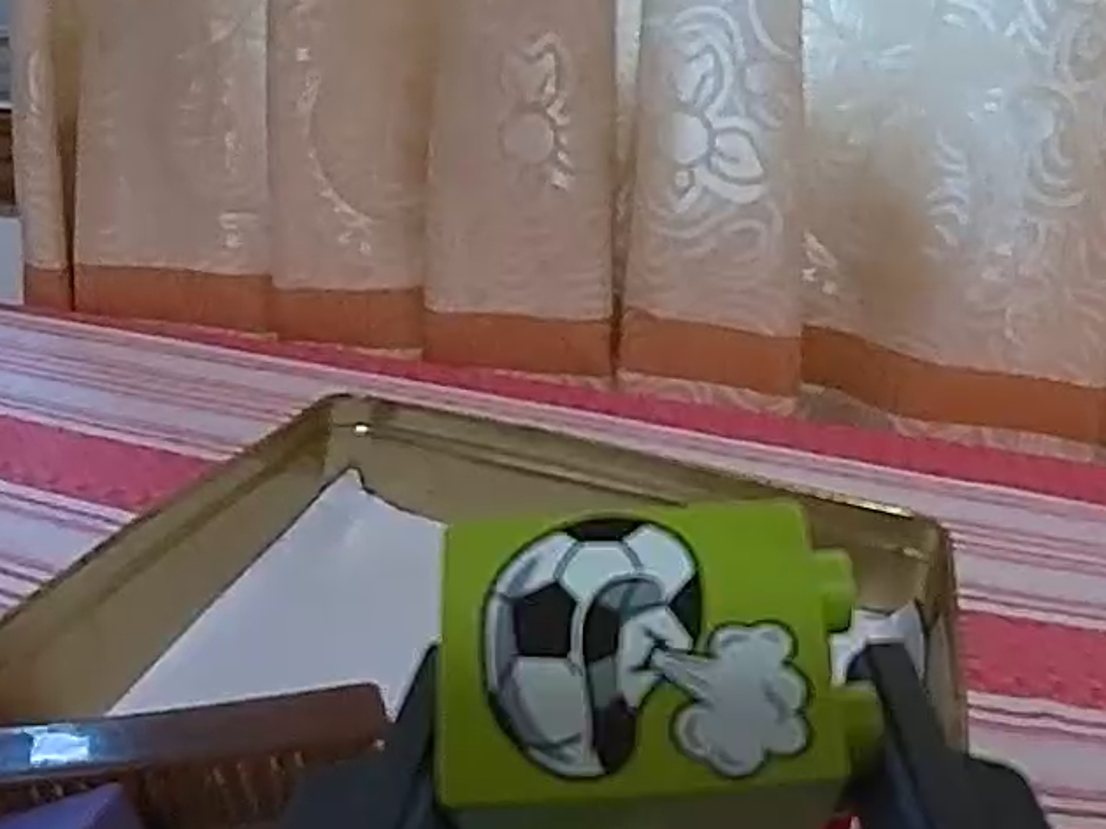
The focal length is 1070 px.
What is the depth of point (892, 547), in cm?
30.6
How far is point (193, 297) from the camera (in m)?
0.531
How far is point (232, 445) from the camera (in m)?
0.410
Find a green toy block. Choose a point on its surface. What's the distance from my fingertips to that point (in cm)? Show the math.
Where the fingertips would meet: pixel (661, 681), depth ≈ 13.1 cm
Green toy block: pixel (639, 703), depth ≈ 9.8 cm
Ahead = object depth − fingertip depth = 9.8 − 13.1 = -3.3 cm
Right of the fingertips ≈ -0.2 cm
Down from the fingertips ≈ -0.7 cm
Total distance = √(ahead² + right² + down²) = √((-3.3)² + (-0.2)² + (-0.7)²) = 3.4 cm
